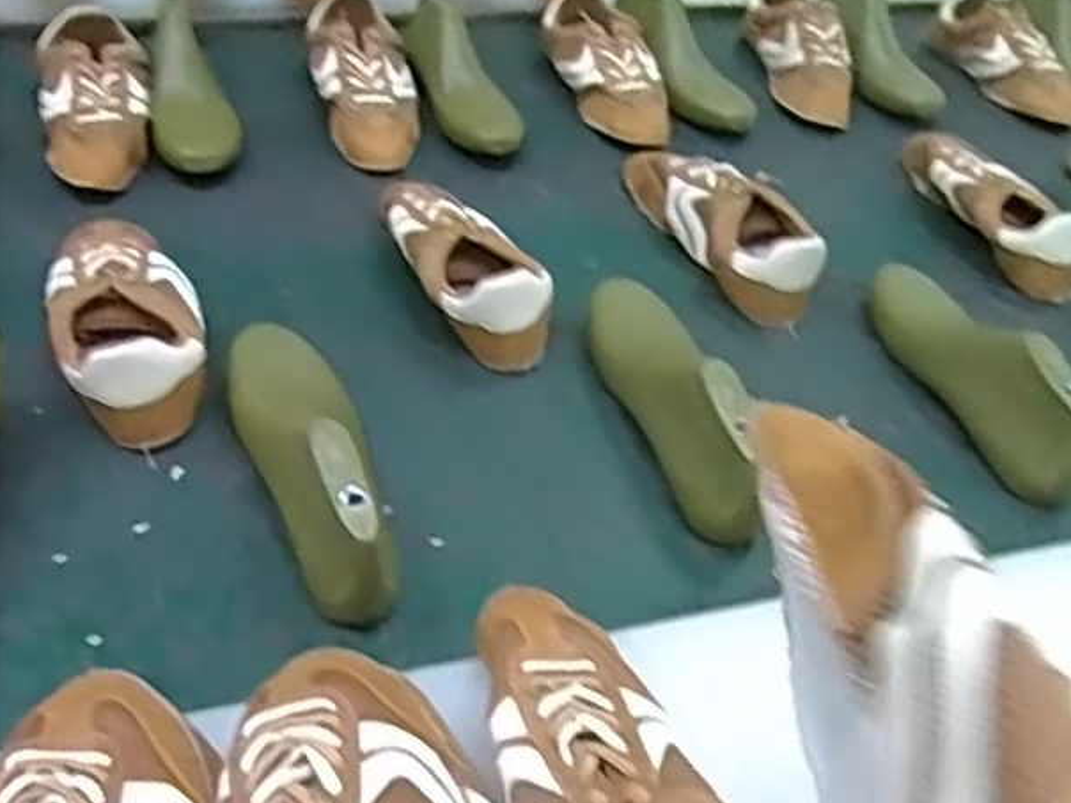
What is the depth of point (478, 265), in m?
0.832
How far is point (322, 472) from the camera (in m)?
0.647
